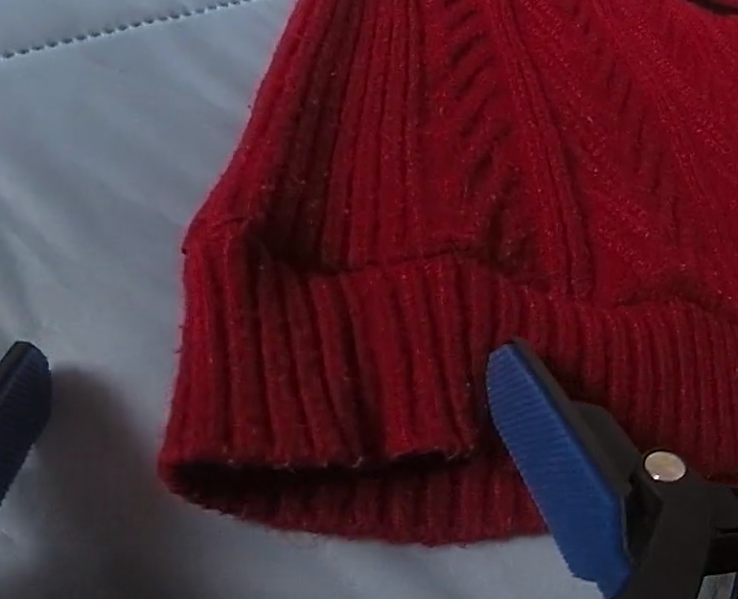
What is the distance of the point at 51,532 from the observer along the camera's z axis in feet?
0.305

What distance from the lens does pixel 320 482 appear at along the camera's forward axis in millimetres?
108

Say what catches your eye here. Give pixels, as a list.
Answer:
- red cable-knit sweater (580,143)

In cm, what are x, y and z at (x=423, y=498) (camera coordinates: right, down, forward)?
(1.2, 4.0, 11.4)

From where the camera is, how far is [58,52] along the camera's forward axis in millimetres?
160

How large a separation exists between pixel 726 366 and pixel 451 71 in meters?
0.132

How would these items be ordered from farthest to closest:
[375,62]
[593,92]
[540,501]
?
[593,92] > [375,62] > [540,501]

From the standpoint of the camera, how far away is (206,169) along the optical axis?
150mm

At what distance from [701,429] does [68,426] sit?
14.5 cm

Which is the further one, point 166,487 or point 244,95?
point 244,95

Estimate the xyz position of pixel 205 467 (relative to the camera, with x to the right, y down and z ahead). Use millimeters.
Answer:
(-28, 31, 101)

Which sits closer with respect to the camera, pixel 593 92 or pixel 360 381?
pixel 360 381

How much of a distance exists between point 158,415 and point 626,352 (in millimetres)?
105

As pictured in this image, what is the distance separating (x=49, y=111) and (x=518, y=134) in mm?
145

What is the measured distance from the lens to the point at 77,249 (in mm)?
125

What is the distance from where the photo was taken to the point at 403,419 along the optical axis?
0.110 m

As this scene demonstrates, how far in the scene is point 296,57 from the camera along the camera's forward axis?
16.5 cm

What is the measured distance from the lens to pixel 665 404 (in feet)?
0.426
